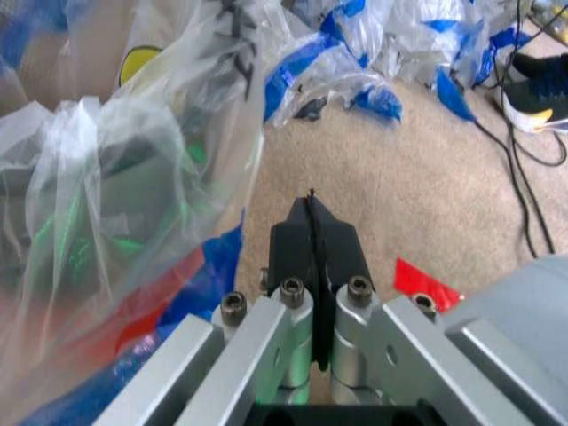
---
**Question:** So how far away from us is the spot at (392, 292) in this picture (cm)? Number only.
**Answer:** 47.4

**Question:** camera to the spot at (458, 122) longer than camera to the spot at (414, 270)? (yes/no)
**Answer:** Yes.

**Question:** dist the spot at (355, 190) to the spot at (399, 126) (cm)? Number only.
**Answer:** 24.3

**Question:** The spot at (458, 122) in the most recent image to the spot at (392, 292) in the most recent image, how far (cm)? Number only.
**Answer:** 53.4

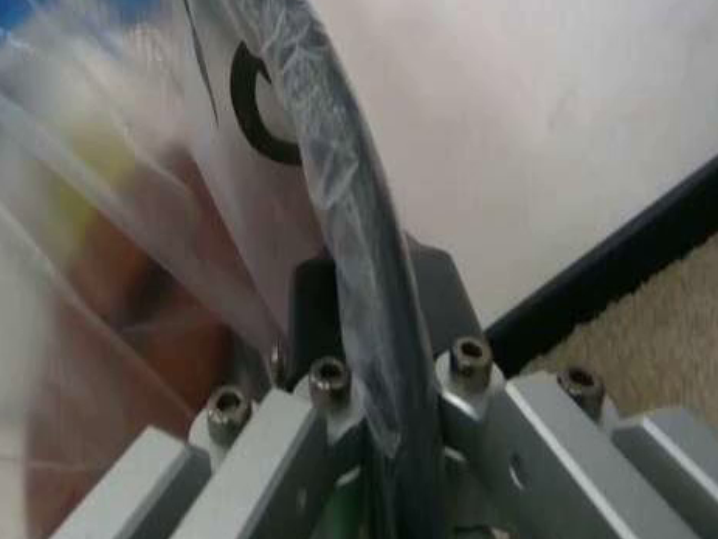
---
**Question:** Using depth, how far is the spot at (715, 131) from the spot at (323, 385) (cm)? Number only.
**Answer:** 48.0

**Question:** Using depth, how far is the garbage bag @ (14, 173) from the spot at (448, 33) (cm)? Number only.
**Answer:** 32.3

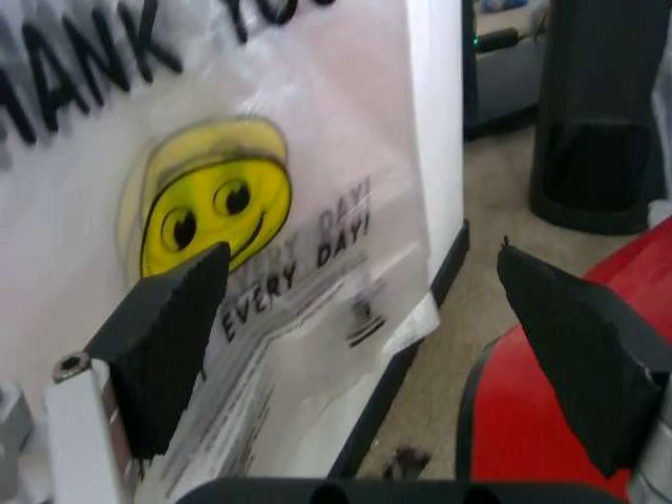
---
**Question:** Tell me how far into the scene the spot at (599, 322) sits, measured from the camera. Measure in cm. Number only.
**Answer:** 8.2

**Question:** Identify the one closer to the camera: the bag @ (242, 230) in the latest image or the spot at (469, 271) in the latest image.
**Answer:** bag @ (242, 230) in the latest image

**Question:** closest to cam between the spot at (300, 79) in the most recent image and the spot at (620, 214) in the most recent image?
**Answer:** spot at (300, 79) in the most recent image

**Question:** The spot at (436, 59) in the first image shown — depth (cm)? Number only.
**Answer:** 79.5

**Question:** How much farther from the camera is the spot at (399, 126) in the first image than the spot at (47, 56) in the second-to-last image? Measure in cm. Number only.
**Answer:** 54.6

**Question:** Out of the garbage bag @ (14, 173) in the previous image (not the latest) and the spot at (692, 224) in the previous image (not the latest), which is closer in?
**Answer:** garbage bag @ (14, 173) in the previous image (not the latest)

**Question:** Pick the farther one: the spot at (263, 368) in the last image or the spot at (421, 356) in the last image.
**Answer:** spot at (421, 356) in the last image

